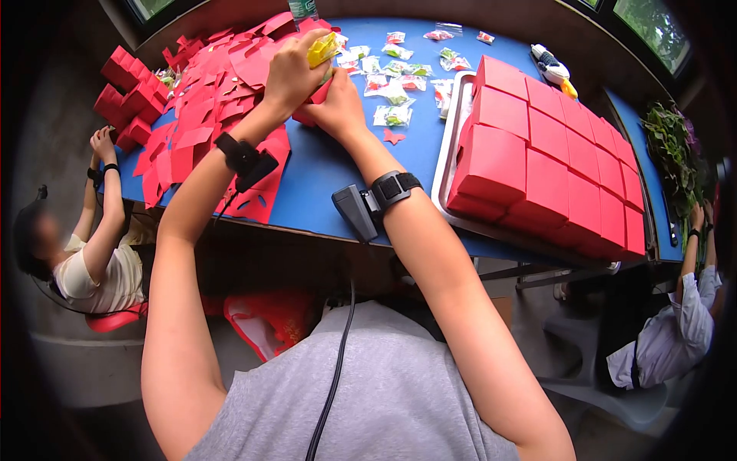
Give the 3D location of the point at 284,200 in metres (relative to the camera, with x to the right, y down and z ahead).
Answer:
(-0.127, -0.027, 0.329)

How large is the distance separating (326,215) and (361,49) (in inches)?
14.24

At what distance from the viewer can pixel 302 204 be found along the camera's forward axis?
1.072ft

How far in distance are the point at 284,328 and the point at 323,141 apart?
68.1 cm

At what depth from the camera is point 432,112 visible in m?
0.354

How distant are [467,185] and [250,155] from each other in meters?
0.262

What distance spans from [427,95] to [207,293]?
1037 millimetres

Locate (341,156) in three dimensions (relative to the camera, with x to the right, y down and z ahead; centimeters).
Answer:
(-4.6, -9.5, 35.0)

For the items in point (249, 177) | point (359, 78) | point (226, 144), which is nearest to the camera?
point (226, 144)

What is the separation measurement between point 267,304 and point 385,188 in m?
0.796

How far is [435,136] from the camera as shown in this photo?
34.5cm

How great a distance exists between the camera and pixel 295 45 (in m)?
0.228

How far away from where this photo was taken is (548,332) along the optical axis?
3.039 feet

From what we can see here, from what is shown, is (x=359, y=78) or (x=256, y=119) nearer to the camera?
(x=256, y=119)

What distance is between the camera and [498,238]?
0.917 ft

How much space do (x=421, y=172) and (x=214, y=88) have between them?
450 millimetres

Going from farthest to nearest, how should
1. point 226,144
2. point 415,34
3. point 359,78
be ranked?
1. point 415,34
2. point 359,78
3. point 226,144

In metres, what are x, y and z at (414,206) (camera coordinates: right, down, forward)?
(0.048, -0.014, 0.263)

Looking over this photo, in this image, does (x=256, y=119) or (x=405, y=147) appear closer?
(x=256, y=119)

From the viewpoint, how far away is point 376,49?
41.4cm

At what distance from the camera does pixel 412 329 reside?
1.335 ft

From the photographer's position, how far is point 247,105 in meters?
0.361

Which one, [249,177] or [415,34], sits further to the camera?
[415,34]
